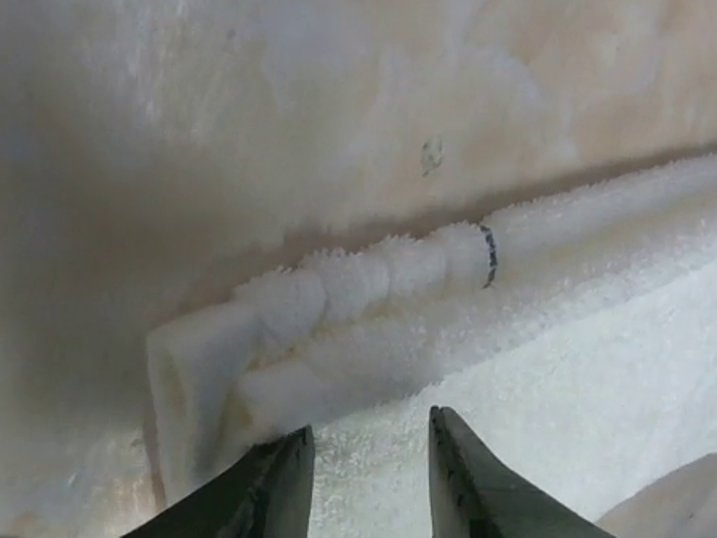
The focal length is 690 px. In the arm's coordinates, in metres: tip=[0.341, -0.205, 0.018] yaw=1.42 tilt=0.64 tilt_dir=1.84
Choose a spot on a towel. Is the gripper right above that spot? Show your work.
Towel: at (666, 359)
Spot straight below the gripper: (361, 422)
Error right in the picture ≈ 0.130 m
Error up in the picture ≈ -0.042 m, after correcting for the viewing angle (in raw pixels, the point is above the landing spot)
Picture right, in the arm's axes = (cos(yaw), sin(yaw)) = (cos(1.42), sin(1.42)) = (0.150, 0.989)
Picture up, in the arm's axes = (-sin(yaw), cos(yaw)) = (-0.989, 0.150)
Move = error right · picture right + error up · picture up = 0.130 · (0.150, 0.989) + (-0.042) · (-0.989, 0.150) = (0.061, 0.122) m
New position = tip + move = (0.341, -0.205) + (0.061, 0.122) = (0.402, -0.083) m
Distance to move = √(0.061² + 0.122²) = 0.136 m
Lined up (within 0.02 m)? 0.136 ≥ 0.02, so no
